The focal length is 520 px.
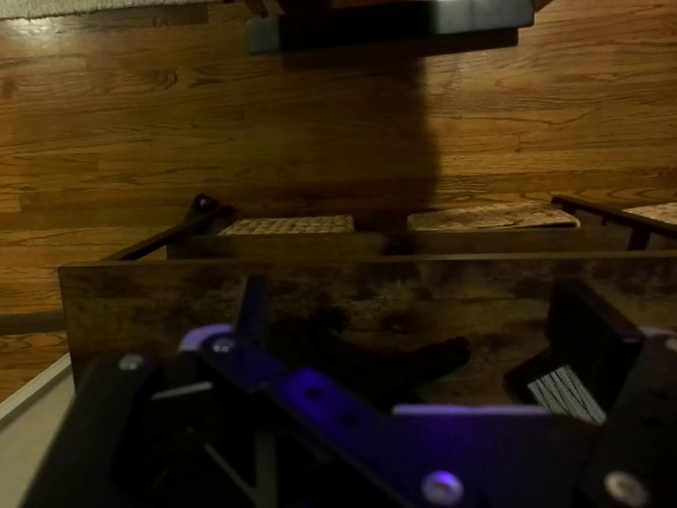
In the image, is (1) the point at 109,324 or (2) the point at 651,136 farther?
(2) the point at 651,136

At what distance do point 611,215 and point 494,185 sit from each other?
37.6cm

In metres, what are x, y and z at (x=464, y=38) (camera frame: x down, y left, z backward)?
(-0.544, -0.316, -1.323)

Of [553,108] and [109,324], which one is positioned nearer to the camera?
[109,324]

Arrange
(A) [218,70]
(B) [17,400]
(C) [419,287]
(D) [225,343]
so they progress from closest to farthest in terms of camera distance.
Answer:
1. (D) [225,343]
2. (C) [419,287]
3. (B) [17,400]
4. (A) [218,70]

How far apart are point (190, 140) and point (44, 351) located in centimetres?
79.8

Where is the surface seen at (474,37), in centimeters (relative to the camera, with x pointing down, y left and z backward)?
(-54.5, -34.2, -132.2)

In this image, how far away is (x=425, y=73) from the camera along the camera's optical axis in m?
1.344

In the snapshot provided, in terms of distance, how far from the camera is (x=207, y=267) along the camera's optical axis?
25.79 inches

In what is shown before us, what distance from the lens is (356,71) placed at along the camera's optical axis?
134.5 centimetres

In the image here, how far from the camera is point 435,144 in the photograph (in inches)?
54.49

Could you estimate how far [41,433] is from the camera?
979 mm

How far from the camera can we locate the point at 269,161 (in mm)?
1402

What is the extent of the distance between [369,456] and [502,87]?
141.7 cm

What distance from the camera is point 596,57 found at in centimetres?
132.8

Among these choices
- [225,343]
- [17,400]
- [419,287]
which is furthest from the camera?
[17,400]

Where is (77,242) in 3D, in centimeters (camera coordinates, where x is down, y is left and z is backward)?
(-3.4, 75.6, -146.8)

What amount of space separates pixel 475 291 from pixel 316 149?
84.6cm

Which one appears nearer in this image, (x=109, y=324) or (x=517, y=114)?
(x=109, y=324)

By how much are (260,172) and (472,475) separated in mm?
1374

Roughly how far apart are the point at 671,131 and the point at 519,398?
1068 millimetres

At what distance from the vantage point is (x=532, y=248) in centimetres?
92.4

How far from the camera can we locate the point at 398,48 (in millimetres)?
1331
